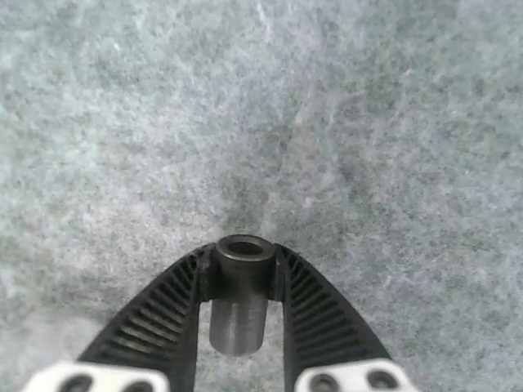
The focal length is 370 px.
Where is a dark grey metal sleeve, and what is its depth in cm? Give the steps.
Position in the image: (243, 259)
Opposite edges: (234, 355), (245, 235)
Size in the image = sqrt((245 - 234)^2 + (355 - 235)^2) = 121 px
True size: about 3.9 cm
Distance from the camera = focal length * true size / size in the image = 370 * 3.9 / 121 = 11.9 cm
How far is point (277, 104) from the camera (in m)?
0.13
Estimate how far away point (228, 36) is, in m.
0.12
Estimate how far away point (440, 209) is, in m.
0.13
